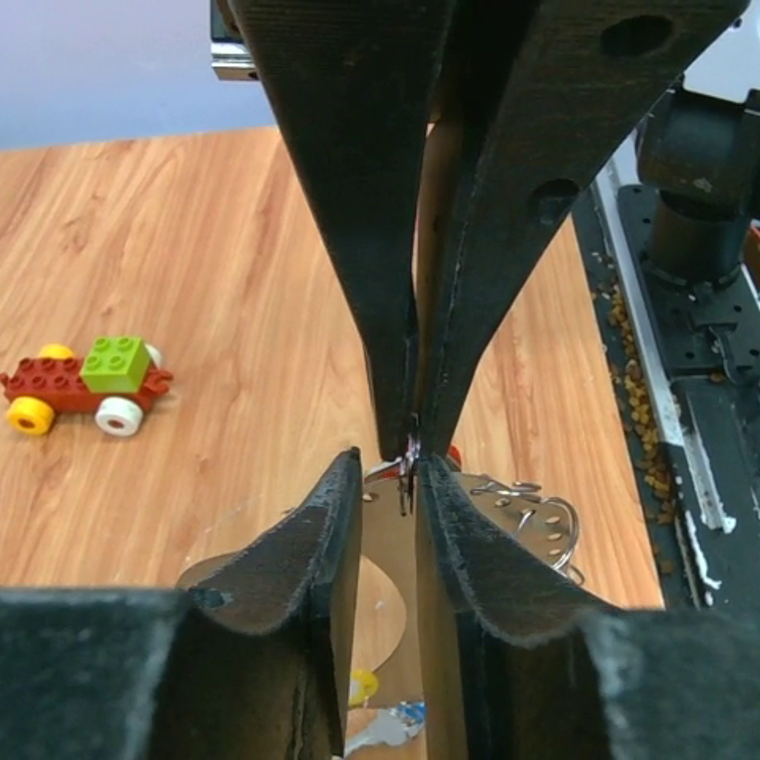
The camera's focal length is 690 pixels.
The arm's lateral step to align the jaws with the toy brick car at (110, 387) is eighteen centimetres left.
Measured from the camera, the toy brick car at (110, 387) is forty-three centimetres away.
